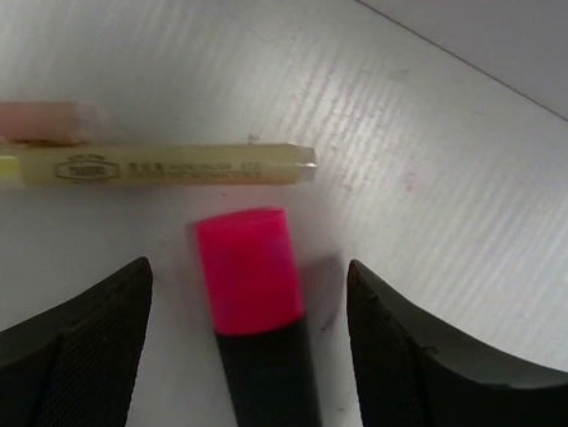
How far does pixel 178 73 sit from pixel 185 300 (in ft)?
0.221

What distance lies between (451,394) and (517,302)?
4.34 inches

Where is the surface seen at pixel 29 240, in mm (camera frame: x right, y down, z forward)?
(-75, 8, 144)

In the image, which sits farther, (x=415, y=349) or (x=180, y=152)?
(x=180, y=152)

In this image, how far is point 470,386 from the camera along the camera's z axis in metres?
0.063

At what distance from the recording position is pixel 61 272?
0.147m

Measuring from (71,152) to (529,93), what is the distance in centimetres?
13.1

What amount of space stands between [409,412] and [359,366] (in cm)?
4.1

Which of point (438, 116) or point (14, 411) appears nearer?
point (14, 411)

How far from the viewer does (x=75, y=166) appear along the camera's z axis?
0.133 meters

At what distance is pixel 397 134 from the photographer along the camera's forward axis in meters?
0.150

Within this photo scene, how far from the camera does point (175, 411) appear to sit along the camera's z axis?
0.520 ft

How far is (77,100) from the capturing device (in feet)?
0.453

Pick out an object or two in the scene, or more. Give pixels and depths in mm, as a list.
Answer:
- pink-capped black marker (264, 394): 145 mm
- white tray (471, 4): 107 mm

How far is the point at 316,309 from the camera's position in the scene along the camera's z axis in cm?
15.7

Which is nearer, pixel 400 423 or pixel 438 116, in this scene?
pixel 400 423

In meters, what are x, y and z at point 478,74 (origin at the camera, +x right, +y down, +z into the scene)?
(0.058, -0.041, 0.149)

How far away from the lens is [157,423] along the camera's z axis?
159 millimetres
